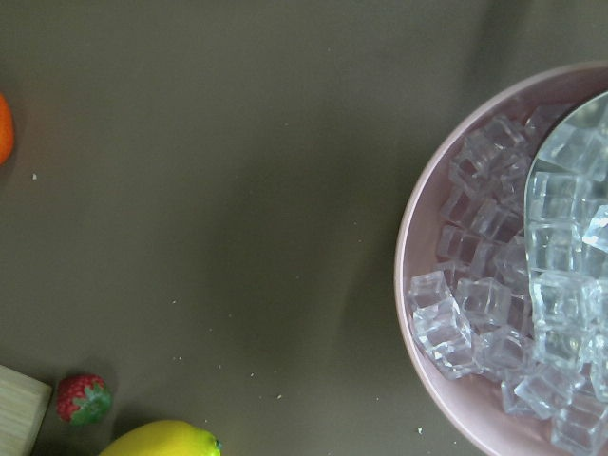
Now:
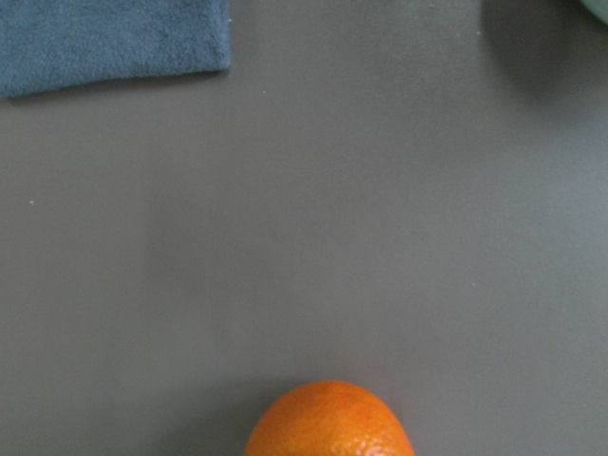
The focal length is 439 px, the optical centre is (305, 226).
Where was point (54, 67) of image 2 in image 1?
out of view
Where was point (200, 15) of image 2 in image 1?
out of view
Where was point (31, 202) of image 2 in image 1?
out of view
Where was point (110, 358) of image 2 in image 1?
out of view
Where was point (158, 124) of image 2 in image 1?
out of view
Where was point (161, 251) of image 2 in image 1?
out of view
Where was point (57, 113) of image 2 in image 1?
out of view
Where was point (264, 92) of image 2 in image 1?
out of view
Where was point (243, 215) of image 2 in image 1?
out of view
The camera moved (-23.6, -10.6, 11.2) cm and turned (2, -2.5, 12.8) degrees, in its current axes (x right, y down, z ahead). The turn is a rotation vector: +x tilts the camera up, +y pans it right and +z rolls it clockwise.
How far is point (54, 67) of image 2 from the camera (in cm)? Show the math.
In image 1: out of view, so can't triangulate
Estimated depth ≈ 21.8 cm
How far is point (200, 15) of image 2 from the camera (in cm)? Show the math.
In image 1: out of view, so can't triangulate
Estimated depth ≈ 21.2 cm
